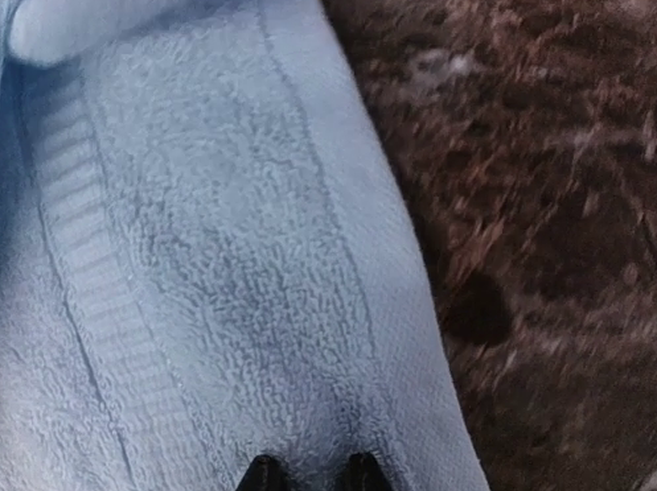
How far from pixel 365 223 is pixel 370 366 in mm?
30

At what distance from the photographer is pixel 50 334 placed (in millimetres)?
92

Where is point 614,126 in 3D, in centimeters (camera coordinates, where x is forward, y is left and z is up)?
(9.3, -6.9, 2.9)

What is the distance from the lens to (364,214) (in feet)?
0.305

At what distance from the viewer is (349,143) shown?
0.306ft

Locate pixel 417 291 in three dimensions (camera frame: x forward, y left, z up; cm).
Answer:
(9.3, -1.9, -0.9)

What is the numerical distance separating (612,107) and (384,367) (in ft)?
0.271

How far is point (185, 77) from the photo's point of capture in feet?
0.301

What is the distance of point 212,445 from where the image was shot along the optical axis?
9.1 centimetres

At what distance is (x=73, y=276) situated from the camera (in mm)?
92

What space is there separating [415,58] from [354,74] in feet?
0.047

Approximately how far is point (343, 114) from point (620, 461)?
11.2cm

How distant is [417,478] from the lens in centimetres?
9.1

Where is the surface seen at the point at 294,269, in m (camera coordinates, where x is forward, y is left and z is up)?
(0.092, 0.007, -0.005)

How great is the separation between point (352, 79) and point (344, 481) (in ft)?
0.273

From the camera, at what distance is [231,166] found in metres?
0.092

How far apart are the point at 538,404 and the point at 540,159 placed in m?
0.057

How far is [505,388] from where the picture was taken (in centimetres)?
9.4
